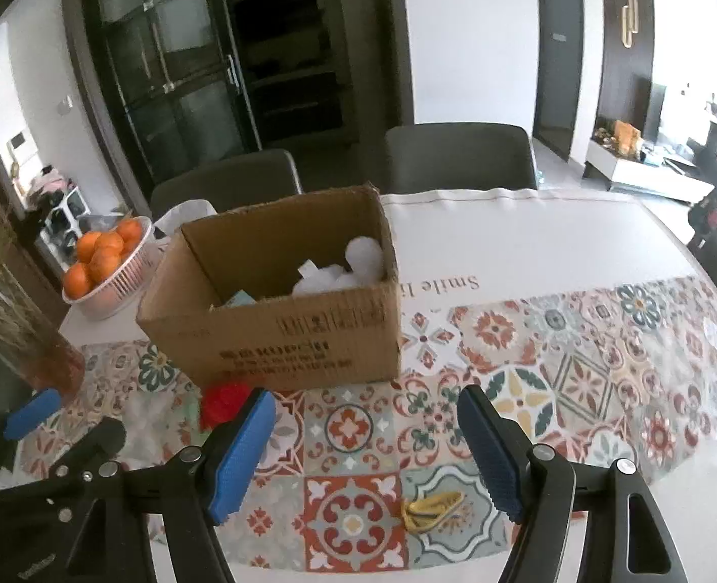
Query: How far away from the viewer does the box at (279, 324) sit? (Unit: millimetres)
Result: About 237mm
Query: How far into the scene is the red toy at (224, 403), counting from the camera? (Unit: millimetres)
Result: About 262mm
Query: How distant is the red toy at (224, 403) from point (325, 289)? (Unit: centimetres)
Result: About 15.1cm
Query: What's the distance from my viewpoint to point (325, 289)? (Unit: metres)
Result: About 0.312m
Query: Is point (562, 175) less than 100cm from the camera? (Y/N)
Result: N
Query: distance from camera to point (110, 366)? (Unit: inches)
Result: About 15.1in
